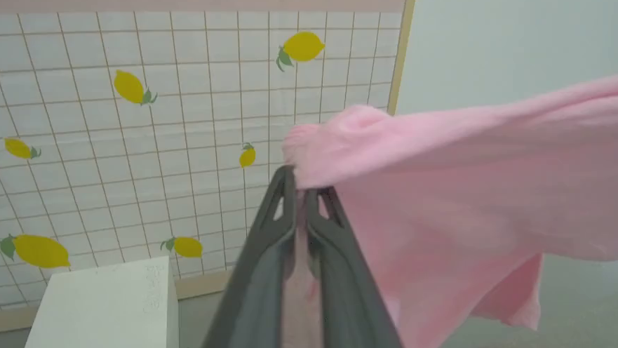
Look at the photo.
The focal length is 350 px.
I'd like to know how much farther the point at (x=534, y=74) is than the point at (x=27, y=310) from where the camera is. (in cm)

36.1 centimetres

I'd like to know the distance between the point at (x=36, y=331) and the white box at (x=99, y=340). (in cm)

11.6 centimetres

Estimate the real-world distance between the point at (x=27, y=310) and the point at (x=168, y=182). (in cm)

41.1 centimetres

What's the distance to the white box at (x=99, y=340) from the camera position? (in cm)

54.2 centimetres

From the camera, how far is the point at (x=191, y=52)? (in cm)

51.6 centimetres

